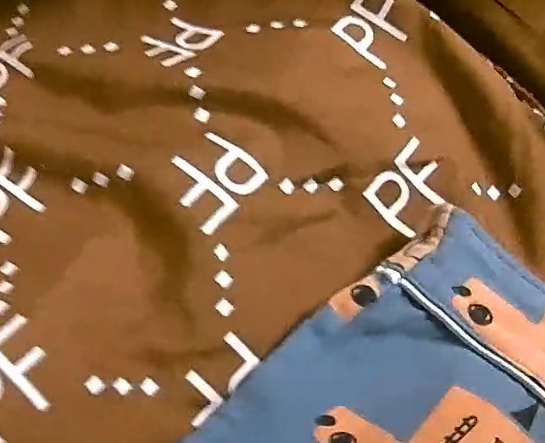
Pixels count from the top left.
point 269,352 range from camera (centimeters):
20
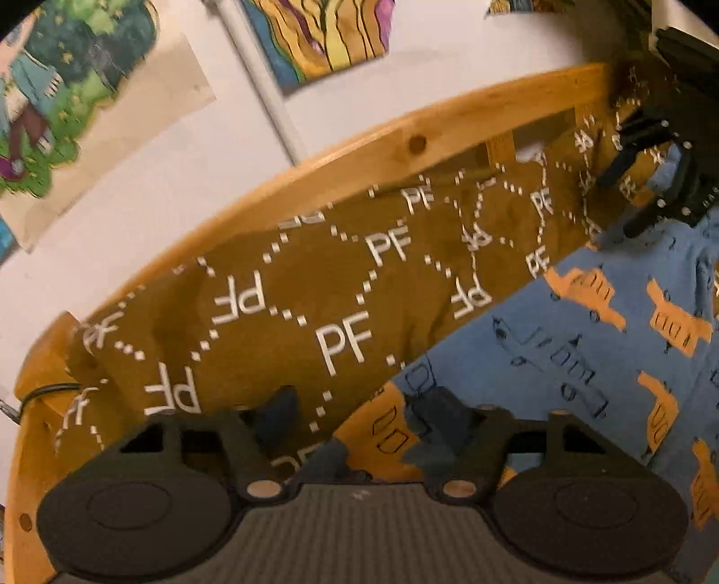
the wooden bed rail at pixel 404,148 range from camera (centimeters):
30
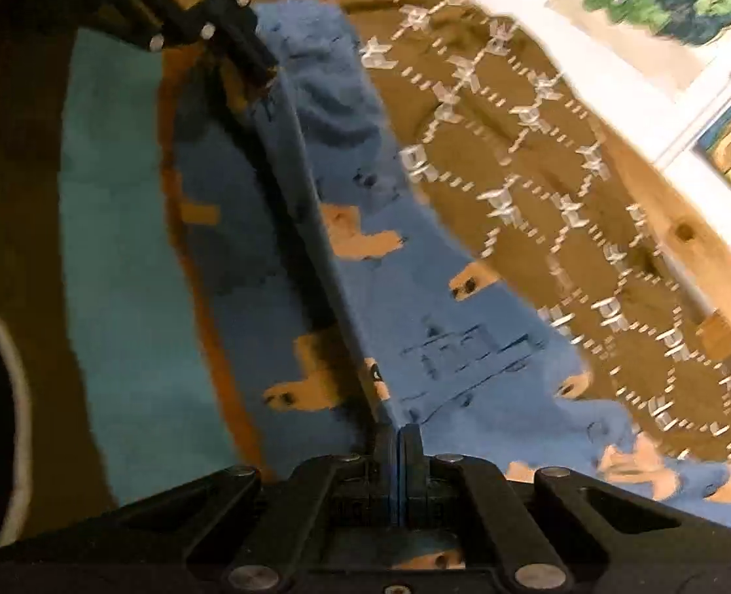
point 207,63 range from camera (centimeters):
29
